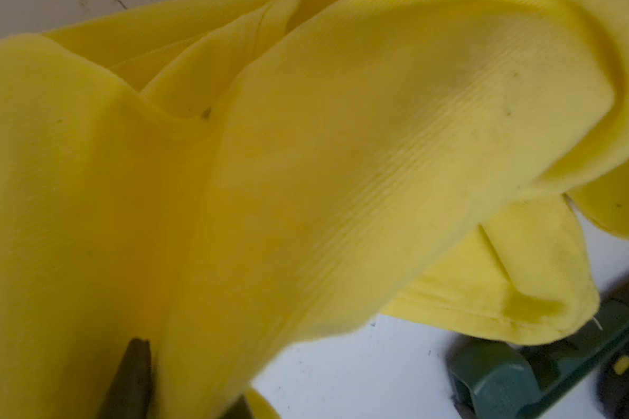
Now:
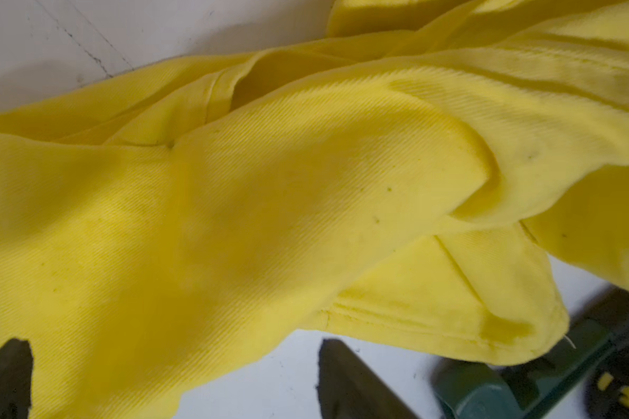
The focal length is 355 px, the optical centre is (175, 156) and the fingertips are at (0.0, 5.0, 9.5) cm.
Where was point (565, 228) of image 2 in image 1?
[620, 198]
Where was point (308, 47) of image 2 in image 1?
out of view
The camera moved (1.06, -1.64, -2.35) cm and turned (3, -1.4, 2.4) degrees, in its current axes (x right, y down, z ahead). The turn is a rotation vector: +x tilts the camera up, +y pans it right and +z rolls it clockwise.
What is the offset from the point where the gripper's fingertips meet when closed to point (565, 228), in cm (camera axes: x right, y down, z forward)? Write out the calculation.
Match in image 1: (620, 198)
Lens distortion: small
Corrected for the turn = (620, 198) rotated by (-3, 1.4, -2.4) degrees = (648, 199)
Parallax in x = 648 − 565 = 83 px
Pixels from centre = 648 − 175 = 473 px
Depth = (focal length × move right − pixels from centre × move ahead) / parallax = (355 × 1.06 − 473 × (-2.35)) / 83 = (376.3 − (-1111.55)) / 83 = 1487.85 / 83 = 17.9 cm
Right of the camera ≈ 19.7 cm
Down from the camera ≈ 3.5 cm
Offset = (right, down, depth) − fingertips = (19.7, 3.5, 17.9) − (0.0, 5.0, 9.5) = (19.7, -1.5, 8.4) cm
If I closed now, would that point be between the fingertips? no
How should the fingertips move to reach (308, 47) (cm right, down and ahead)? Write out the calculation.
Match in image 1: out of view, so can't triangulate
Estimated depth ≈ 17.5 cm
Right of the camera ≈ 6.6 cm
Down from the camera ≈ -5.0 cm
Offset = (right, down, depth) − fingertips = (6.6, -5.0, 17.5) − (0.0, 5.0, 9.5) = (6.6, -10.0, 8.0) cm
If I closed now, would that point be between the fingertips? no
